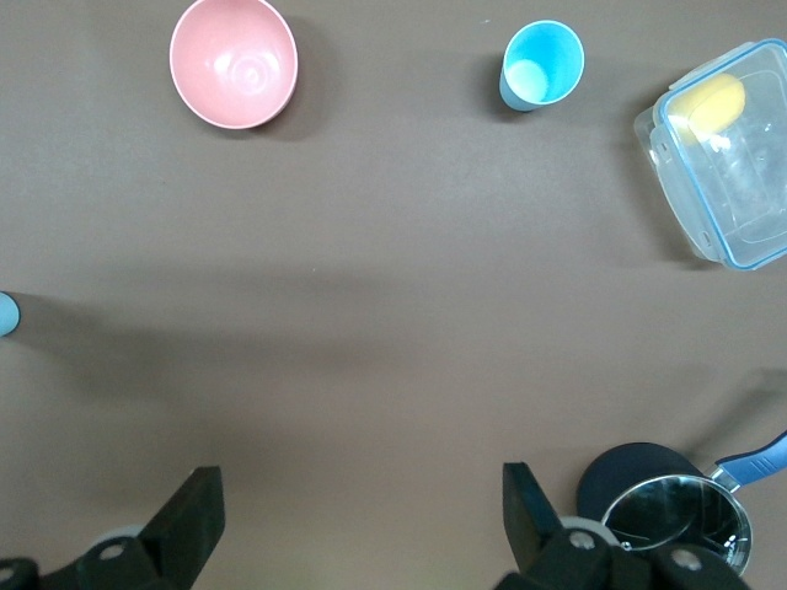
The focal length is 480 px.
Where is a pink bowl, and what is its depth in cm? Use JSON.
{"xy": [234, 54], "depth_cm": 52.1}
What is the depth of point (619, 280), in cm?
56.2
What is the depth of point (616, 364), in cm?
57.9
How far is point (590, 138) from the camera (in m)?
0.536
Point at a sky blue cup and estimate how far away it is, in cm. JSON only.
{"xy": [545, 54], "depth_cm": 49.7}
